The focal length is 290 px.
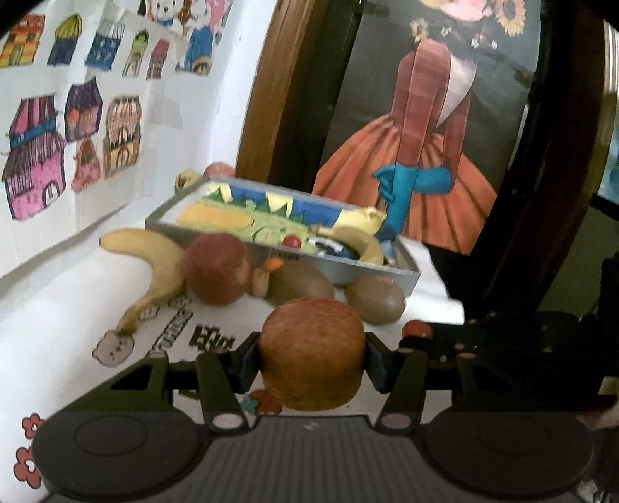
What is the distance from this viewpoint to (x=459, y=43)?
57.6 cm

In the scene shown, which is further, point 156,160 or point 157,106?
point 156,160

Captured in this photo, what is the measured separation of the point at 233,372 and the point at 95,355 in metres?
0.16

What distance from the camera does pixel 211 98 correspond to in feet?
1.58

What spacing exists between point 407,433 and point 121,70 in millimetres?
396

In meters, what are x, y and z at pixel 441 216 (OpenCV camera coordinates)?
(0.422, -0.170, 0.858)

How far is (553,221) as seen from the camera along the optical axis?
657 mm

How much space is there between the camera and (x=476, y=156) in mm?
750

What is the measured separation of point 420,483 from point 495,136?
0.99 m

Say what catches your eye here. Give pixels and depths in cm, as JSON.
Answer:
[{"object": "reddish-orange apple", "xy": [311, 352], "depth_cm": 11.8}, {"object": "loose banana", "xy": [154, 263], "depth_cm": 26.6}]

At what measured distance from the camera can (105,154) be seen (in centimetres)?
25.1

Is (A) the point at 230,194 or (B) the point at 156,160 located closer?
(B) the point at 156,160

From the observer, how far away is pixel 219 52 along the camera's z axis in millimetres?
421

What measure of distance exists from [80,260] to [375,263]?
14.74 inches

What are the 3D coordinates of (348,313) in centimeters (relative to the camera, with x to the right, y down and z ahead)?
(1.8, 2.2, 13.8)

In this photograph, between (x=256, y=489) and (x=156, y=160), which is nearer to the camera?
(x=256, y=489)

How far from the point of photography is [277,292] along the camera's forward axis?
0.28 metres

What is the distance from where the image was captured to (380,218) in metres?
0.53
